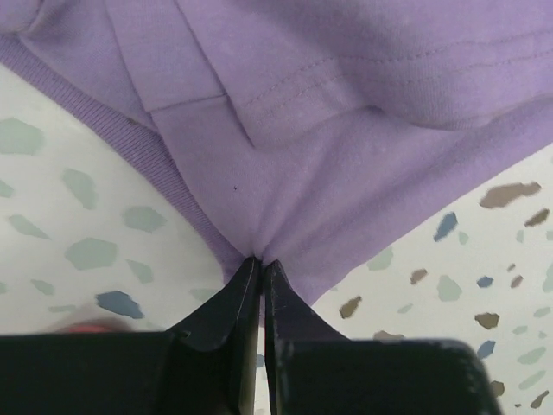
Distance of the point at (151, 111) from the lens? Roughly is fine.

Around 5 in.

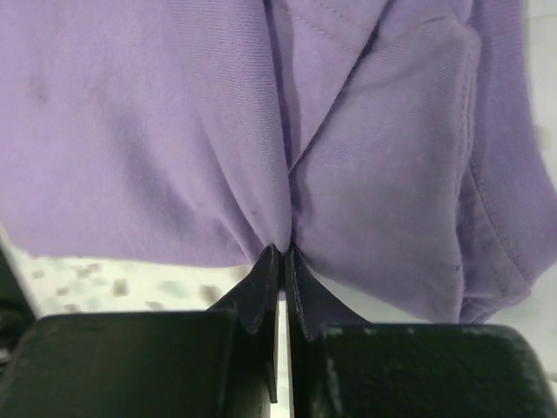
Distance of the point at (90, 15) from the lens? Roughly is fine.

Around 6 in.

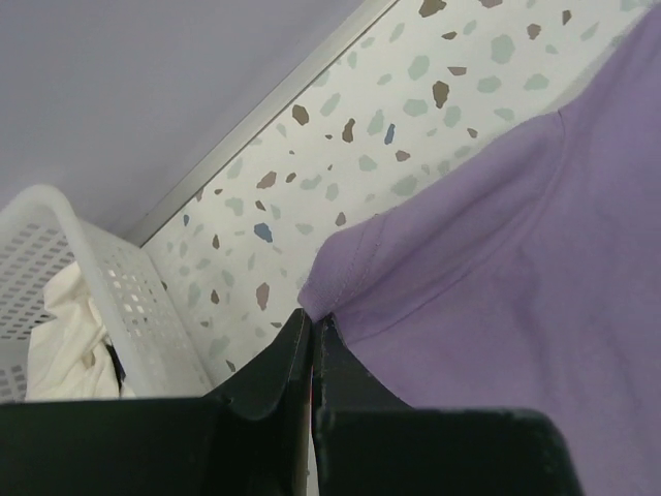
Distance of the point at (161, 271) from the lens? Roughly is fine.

Around 15 in.

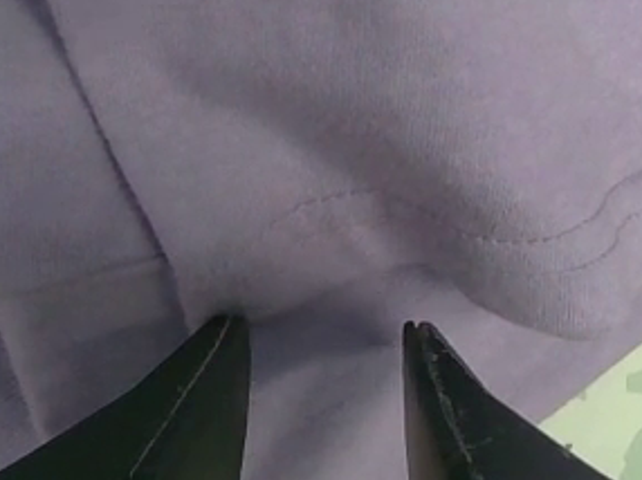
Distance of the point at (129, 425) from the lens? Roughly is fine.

Around 4 in.

